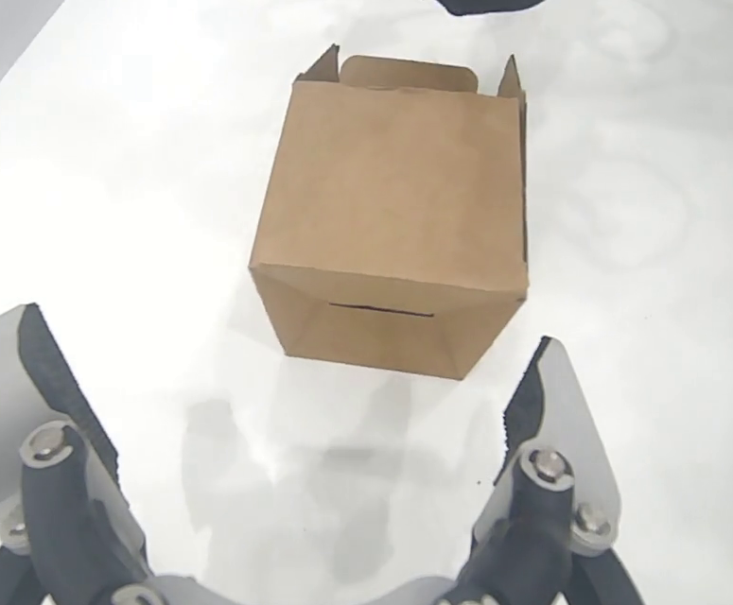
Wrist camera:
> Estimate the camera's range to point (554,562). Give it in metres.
0.072 m
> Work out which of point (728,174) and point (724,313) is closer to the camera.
point (724,313)
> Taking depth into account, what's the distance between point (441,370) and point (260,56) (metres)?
0.236 m
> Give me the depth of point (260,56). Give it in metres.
0.294 m
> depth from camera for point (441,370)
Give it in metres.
0.196 m
